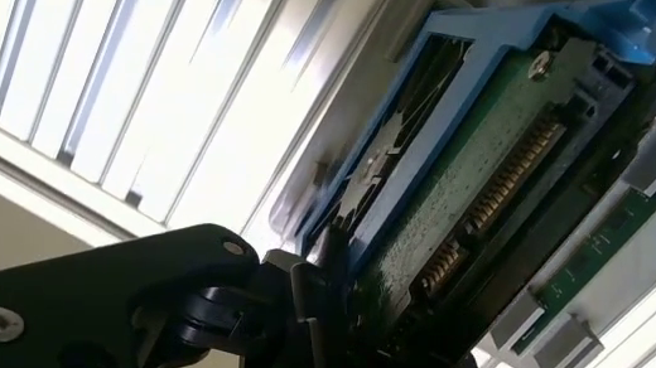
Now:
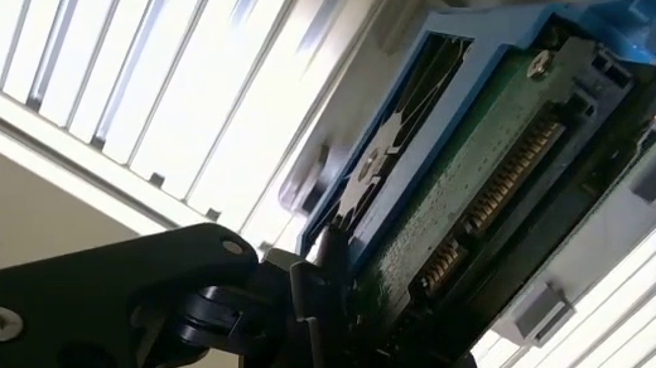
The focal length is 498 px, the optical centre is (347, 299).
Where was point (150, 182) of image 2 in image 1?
[126, 201]
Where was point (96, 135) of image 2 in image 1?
[63, 149]
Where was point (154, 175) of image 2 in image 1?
[130, 194]
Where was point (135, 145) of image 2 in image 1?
[107, 162]
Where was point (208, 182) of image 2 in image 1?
[190, 202]
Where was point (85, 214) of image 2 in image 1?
[53, 238]
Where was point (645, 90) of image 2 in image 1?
on the gripper
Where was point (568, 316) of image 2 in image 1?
[594, 354]
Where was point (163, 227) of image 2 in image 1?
hidden
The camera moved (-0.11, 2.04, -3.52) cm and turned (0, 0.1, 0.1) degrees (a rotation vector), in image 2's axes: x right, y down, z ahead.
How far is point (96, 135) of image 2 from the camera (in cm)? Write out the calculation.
Match in image 1: (63, 149)
Lens distortion: small
Corrected for the turn = (63, 149) rotated by (0, -0.1, -0.1) degrees = (62, 149)
Parallax in x = 62 − 96 = -34 px
Pixels from centre = 62 − 347 = -285 px
Depth = (focal length × move right − pixels from centre × move ahead) / parallax = (498 × (-0.11) − (-285) × (-3.52)) / (-34) = (-54.78 − 1003.2) / (-34) = -1057.98 / (-34) = 31.1 cm
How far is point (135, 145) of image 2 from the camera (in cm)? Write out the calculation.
Match in image 1: (107, 162)
Lens distortion: small
Corrected for the turn = (107, 162) rotated by (0, -0.1, -0.1) degrees = (106, 162)
Parallax in x = 106 − 135 = -29 px
Pixels from centre = 106 − 347 = -241 px
Depth = (focal length × move right − pixels from centre × move ahead) / parallax = (498 × (-0.11) − (-241) × (-3.52)) / (-29) = (-54.78 − 848.32) / (-29) = -903.1 / (-29) = 31.1 cm
